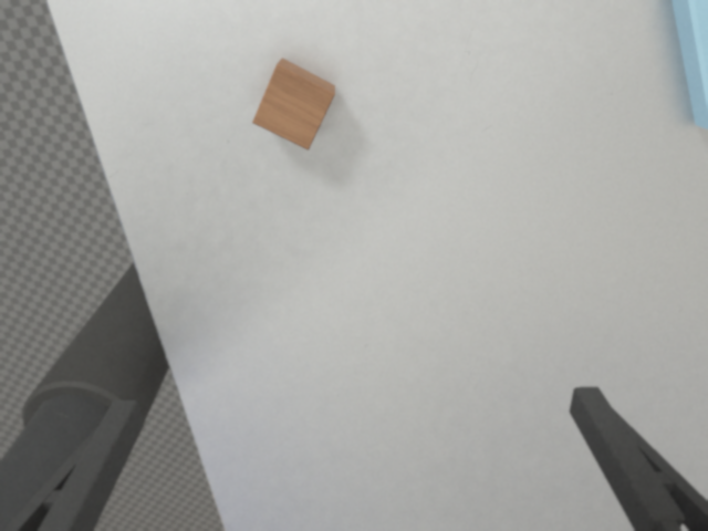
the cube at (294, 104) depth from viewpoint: 0.302 meters
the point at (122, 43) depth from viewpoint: 0.318 meters
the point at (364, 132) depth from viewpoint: 0.346 meters
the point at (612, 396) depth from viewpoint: 0.453 meters
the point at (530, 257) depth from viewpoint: 0.391 meters
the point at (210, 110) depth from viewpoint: 0.337 meters
